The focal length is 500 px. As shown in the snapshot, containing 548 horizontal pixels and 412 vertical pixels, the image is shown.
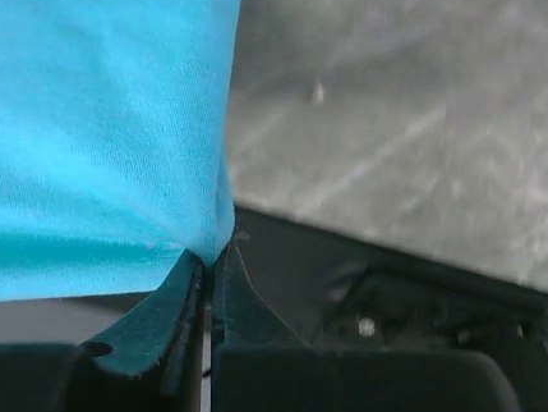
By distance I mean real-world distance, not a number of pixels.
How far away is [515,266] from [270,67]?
0.613 feet

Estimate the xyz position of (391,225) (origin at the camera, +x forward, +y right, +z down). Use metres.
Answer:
(0.277, 0.063, 0.011)

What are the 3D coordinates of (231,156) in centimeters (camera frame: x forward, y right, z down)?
(24.6, -2.1, -2.4)

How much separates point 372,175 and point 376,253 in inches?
2.22

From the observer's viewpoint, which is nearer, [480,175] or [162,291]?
[162,291]

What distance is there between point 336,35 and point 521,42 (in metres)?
0.074

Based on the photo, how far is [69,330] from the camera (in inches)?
13.45

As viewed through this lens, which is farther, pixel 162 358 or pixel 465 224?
pixel 465 224

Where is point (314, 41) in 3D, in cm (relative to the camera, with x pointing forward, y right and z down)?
(20.6, 1.6, -6.7)

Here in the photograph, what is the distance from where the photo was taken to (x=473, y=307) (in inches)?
12.21

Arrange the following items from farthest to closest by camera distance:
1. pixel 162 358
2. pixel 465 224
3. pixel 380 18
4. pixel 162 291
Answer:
pixel 465 224
pixel 380 18
pixel 162 291
pixel 162 358

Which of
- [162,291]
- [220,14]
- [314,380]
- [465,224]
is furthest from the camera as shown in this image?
[465,224]

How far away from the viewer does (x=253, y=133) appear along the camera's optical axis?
23.7 cm

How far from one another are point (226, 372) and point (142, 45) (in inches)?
6.73

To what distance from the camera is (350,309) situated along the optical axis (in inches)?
12.22

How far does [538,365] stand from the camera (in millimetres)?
300

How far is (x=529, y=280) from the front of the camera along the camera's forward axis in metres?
0.306

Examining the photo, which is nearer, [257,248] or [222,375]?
[222,375]

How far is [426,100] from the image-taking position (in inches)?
8.86

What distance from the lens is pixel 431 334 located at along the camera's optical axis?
12.67 inches

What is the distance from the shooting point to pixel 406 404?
32 mm

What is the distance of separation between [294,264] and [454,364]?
0.861 ft

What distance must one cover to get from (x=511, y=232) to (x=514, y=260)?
0.078 feet
